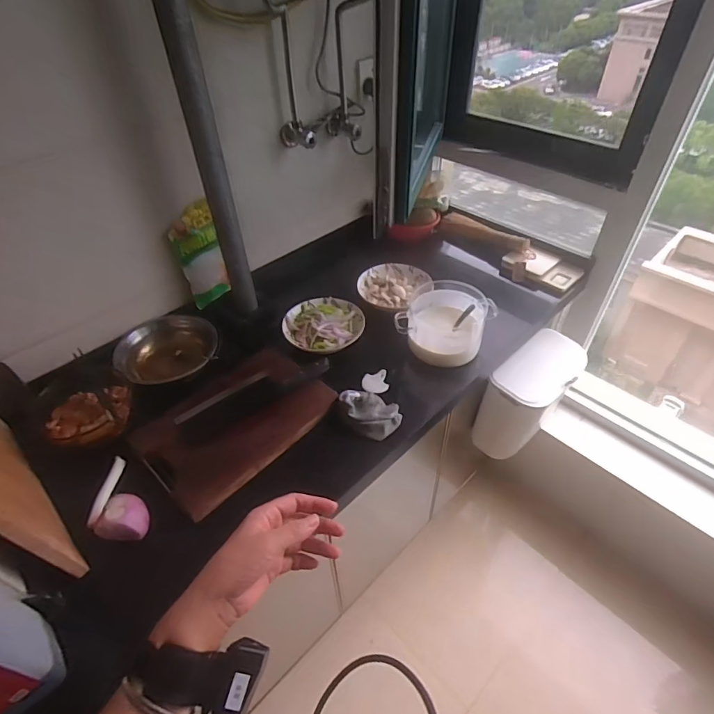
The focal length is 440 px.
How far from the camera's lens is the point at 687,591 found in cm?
132.5

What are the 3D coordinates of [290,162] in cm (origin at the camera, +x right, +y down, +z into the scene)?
(-15.6, -45.6, 104.0)

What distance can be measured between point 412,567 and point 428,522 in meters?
0.134

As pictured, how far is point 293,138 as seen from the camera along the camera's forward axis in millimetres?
1023

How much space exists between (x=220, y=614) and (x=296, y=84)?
0.980m

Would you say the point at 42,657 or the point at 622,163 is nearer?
the point at 42,657

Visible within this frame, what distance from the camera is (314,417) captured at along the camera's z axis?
829mm

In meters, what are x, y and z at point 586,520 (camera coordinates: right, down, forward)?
(0.765, 0.545, 1.474)

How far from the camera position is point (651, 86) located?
2.940ft

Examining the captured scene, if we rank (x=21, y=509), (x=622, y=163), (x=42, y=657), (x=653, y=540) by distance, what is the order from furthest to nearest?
(x=653, y=540), (x=622, y=163), (x=21, y=509), (x=42, y=657)

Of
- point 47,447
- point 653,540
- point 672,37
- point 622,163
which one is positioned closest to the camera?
point 47,447

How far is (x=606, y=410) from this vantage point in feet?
4.333

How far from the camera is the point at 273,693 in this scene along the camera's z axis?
1.084 metres

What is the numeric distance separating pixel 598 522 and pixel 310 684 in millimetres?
1009

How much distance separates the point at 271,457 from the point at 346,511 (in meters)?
0.528

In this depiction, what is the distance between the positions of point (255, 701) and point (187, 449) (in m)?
0.742

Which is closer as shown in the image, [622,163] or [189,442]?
[189,442]

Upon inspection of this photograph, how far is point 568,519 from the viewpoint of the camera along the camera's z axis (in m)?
1.510

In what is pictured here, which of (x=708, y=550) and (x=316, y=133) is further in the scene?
(x=708, y=550)

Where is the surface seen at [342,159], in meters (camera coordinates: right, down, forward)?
(-0.038, -0.501, 1.122)

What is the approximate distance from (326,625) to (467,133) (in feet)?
4.524

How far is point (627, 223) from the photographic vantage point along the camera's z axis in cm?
101.9

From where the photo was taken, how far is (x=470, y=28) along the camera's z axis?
110.7 centimetres
